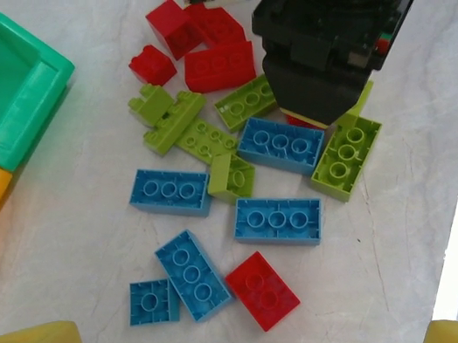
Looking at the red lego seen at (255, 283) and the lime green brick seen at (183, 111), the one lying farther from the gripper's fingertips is the lime green brick.
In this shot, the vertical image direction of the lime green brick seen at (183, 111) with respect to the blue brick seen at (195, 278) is up.
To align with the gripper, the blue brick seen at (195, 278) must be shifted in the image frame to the right.
